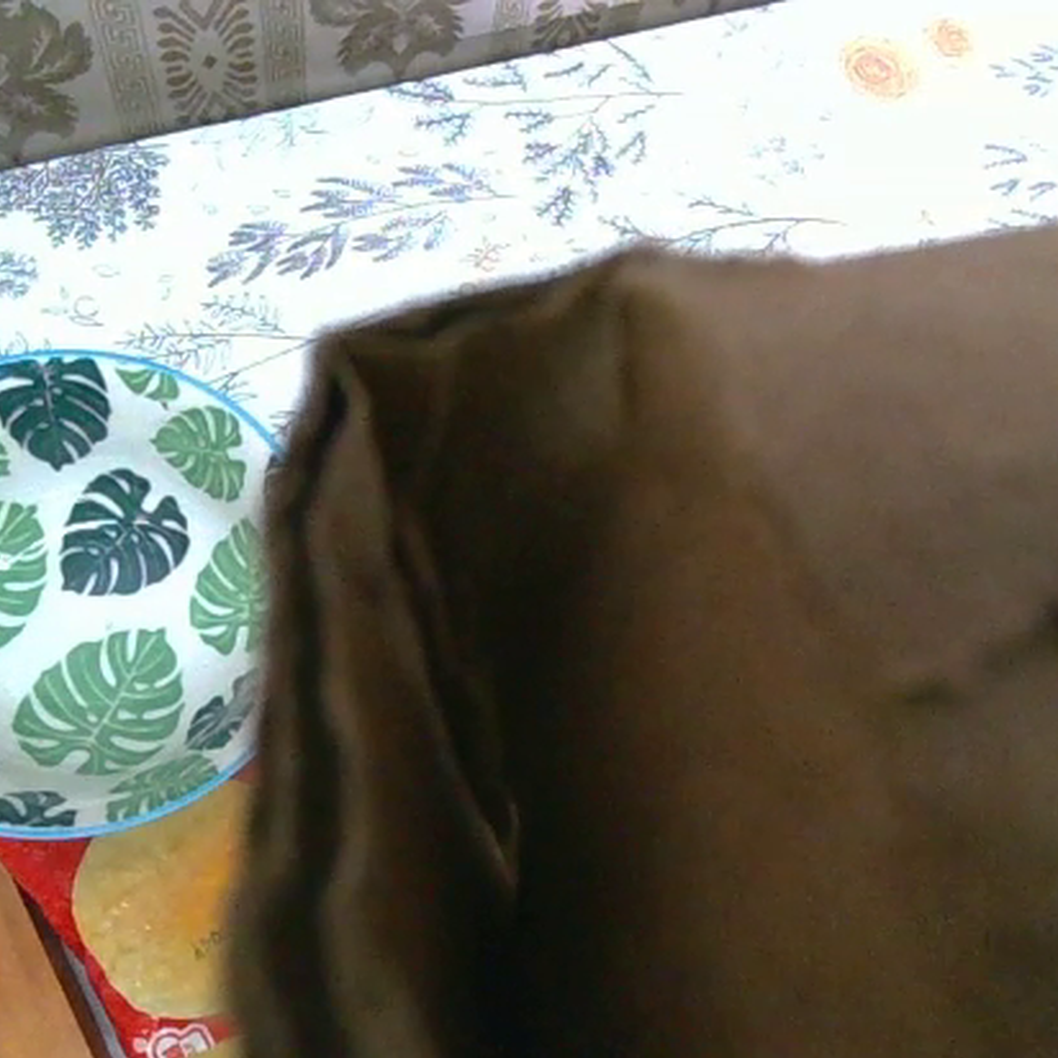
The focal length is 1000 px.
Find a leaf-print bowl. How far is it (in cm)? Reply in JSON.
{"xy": [29, 576], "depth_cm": 28.1}
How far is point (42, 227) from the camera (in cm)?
32.0
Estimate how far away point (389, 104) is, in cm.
35.6
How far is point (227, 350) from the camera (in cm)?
32.1
